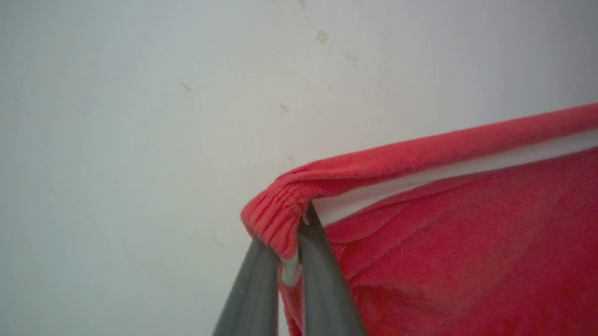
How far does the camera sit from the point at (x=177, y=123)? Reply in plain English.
Maybe 30.6 cm.
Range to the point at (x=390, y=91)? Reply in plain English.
Maybe 33.2 cm.
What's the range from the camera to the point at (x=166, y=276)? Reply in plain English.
The point at (x=166, y=276) sits about 36.0 cm away.
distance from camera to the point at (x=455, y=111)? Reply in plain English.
Looks like 35.5 cm.
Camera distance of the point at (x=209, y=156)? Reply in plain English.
It's about 32.0 cm away.
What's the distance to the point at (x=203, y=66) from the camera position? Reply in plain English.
Approximately 29.2 cm.
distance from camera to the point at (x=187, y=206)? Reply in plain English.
I'd say 33.1 cm.
